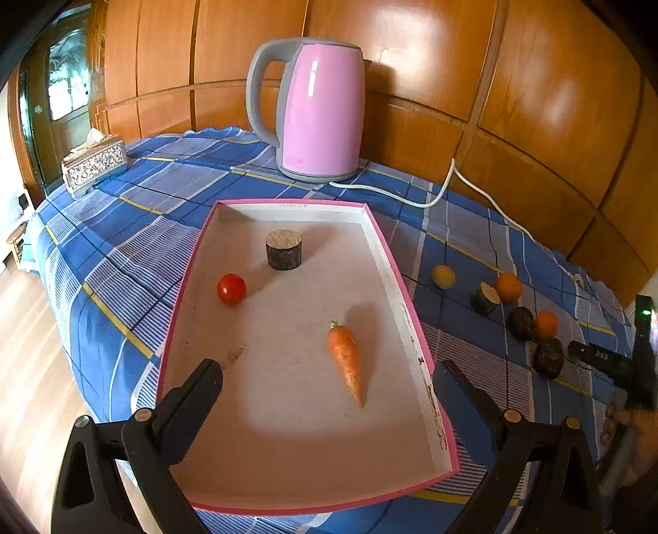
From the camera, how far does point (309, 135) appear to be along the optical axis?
12.78 inches

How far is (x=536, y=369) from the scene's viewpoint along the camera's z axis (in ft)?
0.67

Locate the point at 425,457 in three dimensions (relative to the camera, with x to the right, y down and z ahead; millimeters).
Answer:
(70, 121, 138)

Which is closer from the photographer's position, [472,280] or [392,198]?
[472,280]

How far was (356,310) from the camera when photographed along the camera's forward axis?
220 mm

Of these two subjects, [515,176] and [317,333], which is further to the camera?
[515,176]

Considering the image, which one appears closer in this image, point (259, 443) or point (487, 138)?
point (259, 443)

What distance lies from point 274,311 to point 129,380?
14.4 centimetres

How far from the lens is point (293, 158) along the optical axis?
14.01 inches

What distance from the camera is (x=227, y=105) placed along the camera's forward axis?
522 millimetres

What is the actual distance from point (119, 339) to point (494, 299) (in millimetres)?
379

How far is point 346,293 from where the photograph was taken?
23.1 centimetres

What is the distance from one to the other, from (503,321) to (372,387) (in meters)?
0.20

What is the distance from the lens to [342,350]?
174mm

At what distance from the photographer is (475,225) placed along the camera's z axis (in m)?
0.38

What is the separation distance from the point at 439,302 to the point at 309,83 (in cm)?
33.1

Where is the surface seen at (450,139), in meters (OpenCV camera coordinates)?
(0.249, -0.295, 0.399)

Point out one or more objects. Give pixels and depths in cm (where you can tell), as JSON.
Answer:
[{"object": "dark cut round", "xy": [284, 249], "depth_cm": 22.3}, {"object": "pink-rimmed white tray", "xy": [395, 263]}, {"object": "pink kettle", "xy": [317, 111], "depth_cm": 29.7}, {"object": "carrot", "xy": [346, 362], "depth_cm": 17.1}, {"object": "red tomato", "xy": [231, 288], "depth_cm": 19.6}, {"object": "tissue box", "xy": [93, 164]}]
